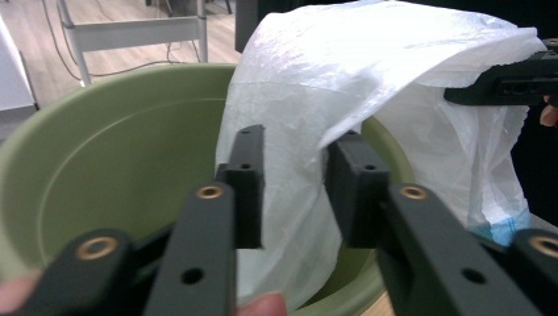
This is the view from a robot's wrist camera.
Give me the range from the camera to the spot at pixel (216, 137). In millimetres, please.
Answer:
275 millimetres
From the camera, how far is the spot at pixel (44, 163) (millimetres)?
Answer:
158 millimetres
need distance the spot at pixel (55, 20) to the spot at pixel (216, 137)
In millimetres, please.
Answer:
3166 millimetres
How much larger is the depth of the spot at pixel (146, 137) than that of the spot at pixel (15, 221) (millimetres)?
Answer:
118 millimetres
